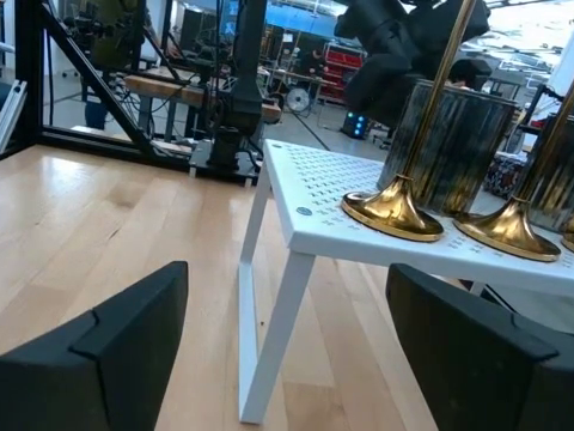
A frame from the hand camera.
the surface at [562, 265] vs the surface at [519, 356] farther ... The surface at [562, 265].
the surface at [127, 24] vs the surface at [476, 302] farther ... The surface at [127, 24].
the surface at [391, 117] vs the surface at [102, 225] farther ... The surface at [102, 225].
